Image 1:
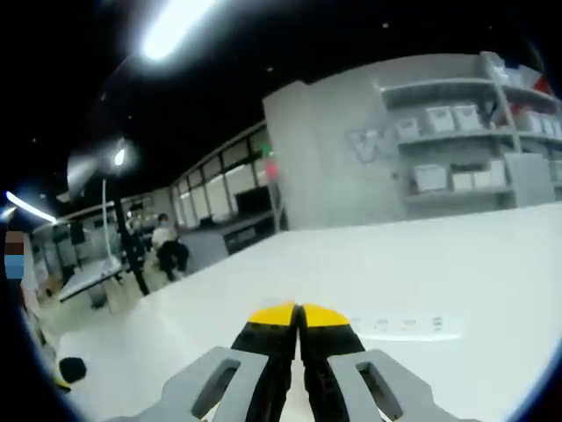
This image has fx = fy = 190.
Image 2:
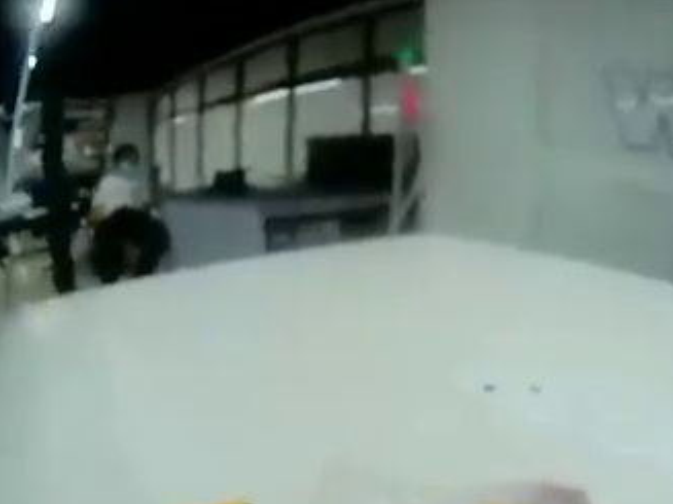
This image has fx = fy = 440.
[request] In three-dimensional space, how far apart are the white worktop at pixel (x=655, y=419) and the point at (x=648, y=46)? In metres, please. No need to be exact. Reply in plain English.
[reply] It's about 2.9 m.
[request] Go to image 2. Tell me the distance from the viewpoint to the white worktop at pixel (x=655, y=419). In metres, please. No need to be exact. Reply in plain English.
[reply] I'd estimate 0.2 m.
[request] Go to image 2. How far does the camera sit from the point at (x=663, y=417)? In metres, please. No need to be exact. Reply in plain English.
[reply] The point at (x=663, y=417) sits about 0.2 m away.
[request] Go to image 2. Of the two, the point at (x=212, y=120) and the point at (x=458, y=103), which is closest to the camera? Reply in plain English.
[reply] the point at (x=458, y=103)
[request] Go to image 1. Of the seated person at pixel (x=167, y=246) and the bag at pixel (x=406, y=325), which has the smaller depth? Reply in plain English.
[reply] It's the bag.
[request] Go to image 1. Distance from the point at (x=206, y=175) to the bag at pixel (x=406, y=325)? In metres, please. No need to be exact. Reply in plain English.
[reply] About 5.4 m apart.
